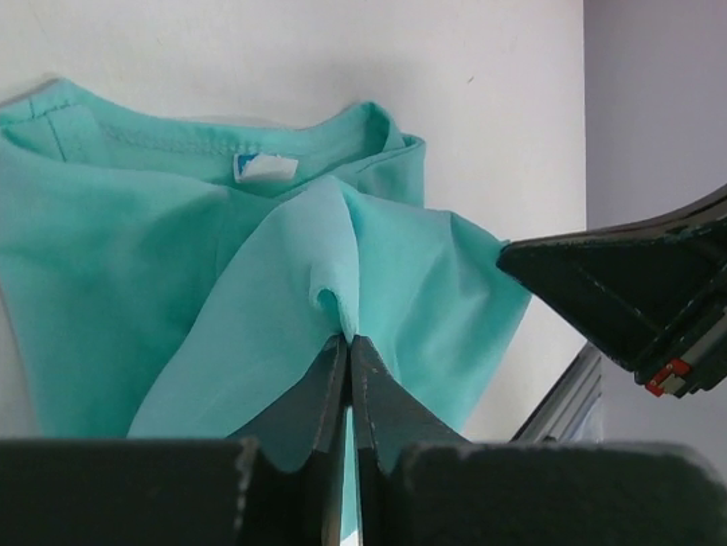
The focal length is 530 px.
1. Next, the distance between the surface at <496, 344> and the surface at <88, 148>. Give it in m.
0.211 m
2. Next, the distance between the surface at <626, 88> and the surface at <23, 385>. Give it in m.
0.677 m
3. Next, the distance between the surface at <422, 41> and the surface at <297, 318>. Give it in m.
0.270 m
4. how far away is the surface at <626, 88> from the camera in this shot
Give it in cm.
63.2 cm
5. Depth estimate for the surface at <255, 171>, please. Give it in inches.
9.4 in
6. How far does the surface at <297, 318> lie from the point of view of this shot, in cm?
15.0 cm
